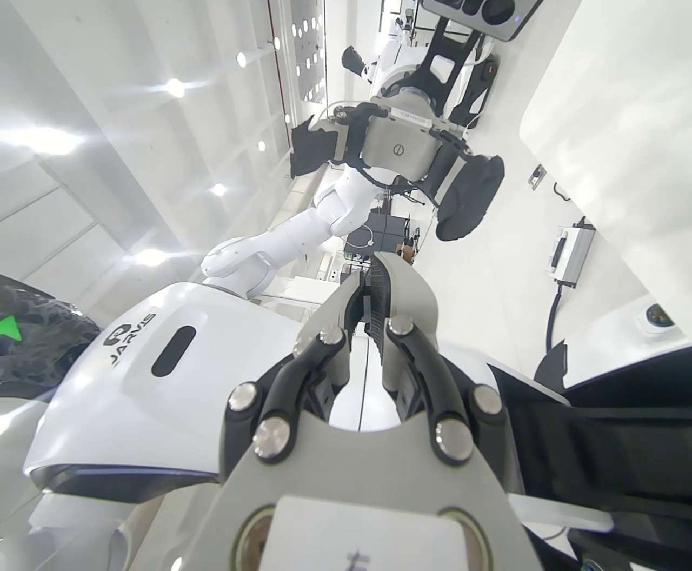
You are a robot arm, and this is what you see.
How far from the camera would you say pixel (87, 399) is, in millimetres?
Estimated at 273 mm.

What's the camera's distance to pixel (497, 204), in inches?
Around 76.5 in.

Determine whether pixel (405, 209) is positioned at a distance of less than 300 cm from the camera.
No.

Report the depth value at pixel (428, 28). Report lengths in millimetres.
Around 2618 mm.

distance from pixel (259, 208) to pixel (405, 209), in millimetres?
The distance is about 3854 mm.

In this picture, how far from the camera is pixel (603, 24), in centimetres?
About 34.0 cm from the camera.

